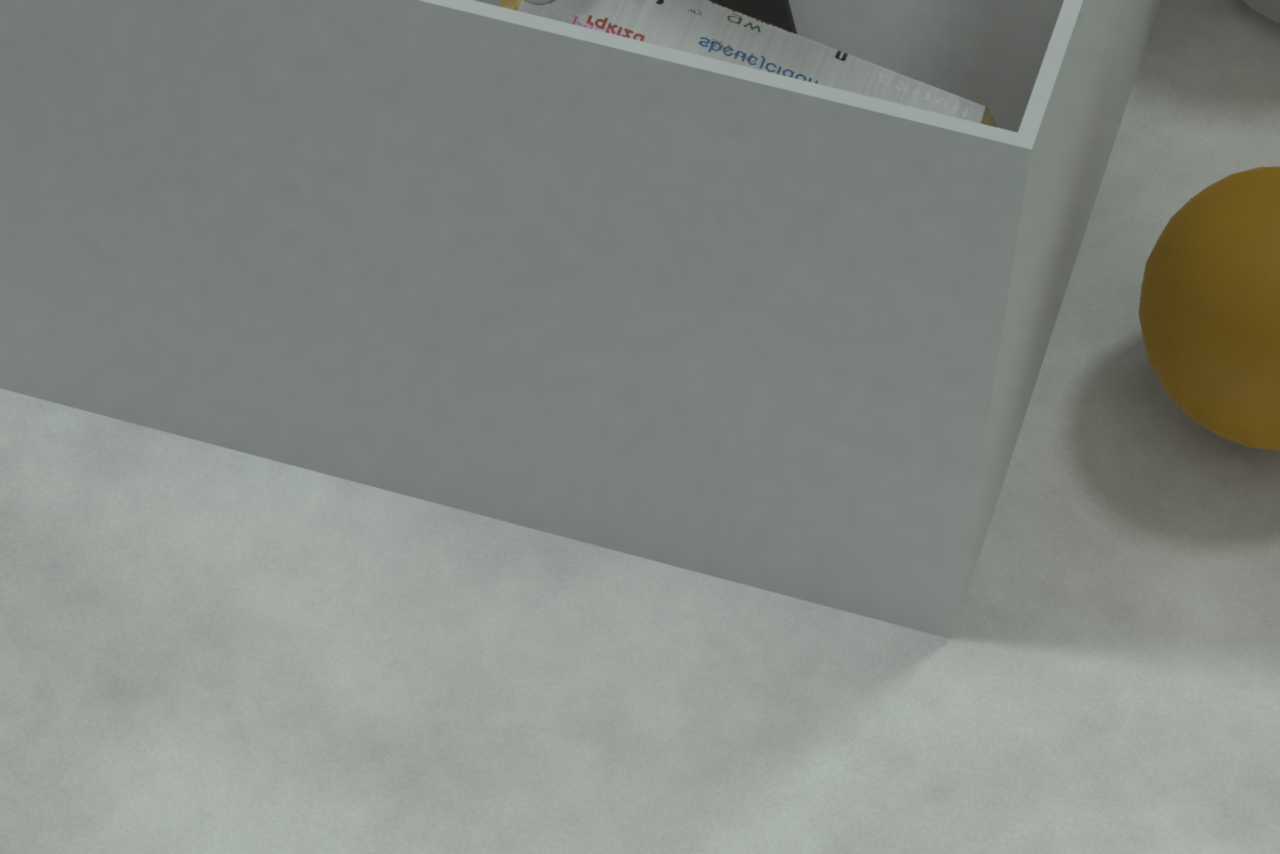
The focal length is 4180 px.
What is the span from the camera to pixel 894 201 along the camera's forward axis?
92.1 cm

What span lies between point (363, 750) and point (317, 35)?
0.175 m

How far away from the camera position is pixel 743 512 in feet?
3.327

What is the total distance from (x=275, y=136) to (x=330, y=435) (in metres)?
0.102

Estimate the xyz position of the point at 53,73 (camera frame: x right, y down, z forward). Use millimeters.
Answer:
(-136, -82, 973)

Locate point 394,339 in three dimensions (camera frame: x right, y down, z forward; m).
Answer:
(-0.059, -0.021, 1.006)

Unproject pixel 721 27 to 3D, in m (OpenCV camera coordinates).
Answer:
(0.019, -0.095, 1.000)

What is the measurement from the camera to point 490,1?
3.816 ft

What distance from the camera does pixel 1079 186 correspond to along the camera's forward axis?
105.8cm

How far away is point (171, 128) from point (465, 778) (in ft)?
0.551

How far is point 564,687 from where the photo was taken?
101.1 cm

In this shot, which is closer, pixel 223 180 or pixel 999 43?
pixel 223 180

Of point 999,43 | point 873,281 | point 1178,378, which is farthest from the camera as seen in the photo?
point 999,43

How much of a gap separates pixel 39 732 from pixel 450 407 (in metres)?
0.126

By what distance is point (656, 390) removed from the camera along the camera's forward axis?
991 millimetres

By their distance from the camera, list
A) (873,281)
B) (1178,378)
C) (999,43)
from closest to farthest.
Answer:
(873,281) < (1178,378) < (999,43)

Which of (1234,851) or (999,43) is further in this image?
(999,43)

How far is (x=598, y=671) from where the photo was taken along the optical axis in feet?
3.328

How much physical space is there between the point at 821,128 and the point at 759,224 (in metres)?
0.036

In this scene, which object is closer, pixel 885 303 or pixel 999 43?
pixel 885 303

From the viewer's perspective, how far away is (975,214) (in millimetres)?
917

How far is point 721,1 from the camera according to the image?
3.791 feet
